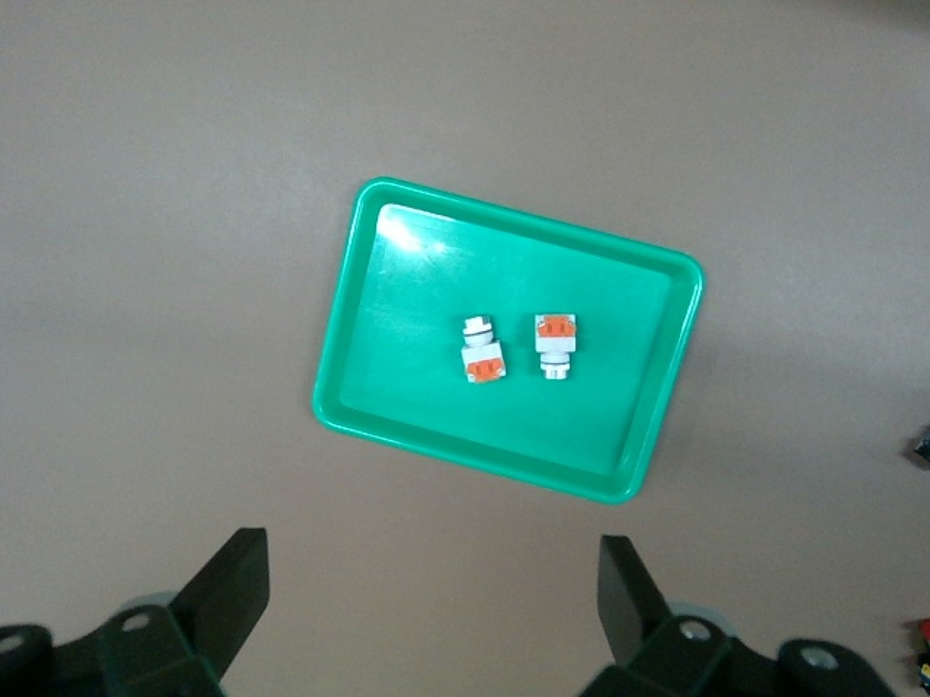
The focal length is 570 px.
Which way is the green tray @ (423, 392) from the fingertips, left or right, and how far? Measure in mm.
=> left 38mm
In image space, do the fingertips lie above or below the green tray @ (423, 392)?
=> below
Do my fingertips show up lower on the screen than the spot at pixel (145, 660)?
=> no
